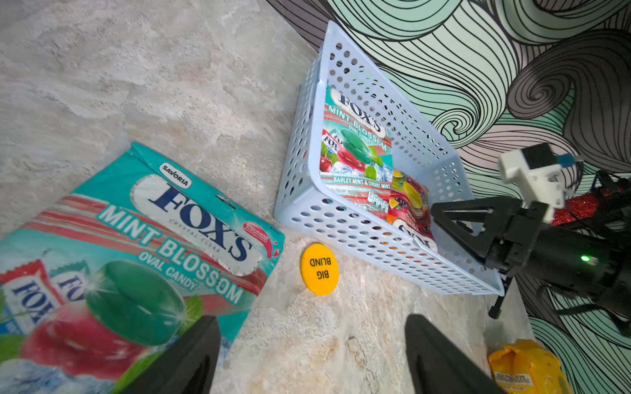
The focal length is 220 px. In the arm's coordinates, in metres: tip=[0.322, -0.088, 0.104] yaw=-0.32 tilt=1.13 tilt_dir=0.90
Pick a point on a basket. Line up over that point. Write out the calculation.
Basket: pixel (310, 209)
Where the gripper would land: (241, 332)
Offset right in the image ≈ 0.033 m
Offset up in the image ≈ 0.086 m
Image right, in the arm's axes = (cos(yaw), sin(yaw)) = (cos(-0.32), sin(-0.32)) = (0.949, -0.315)
Image up, in the arm's axes = (-sin(yaw), cos(yaw)) = (0.315, 0.949)
Move = offset right × image right + offset up × image up = 0.033 × (0.949, -0.315) + 0.086 × (0.315, 0.949) = (0.058, 0.071) m
Goal = tip + move = (0.322, -0.088) + (0.058, 0.071) = (0.380, -0.017) m
Distance to move = √(0.058² + 0.071²) = 0.092 m
Lined up already (within 0.02 m)? 0.092 ≥ 0.02, so no
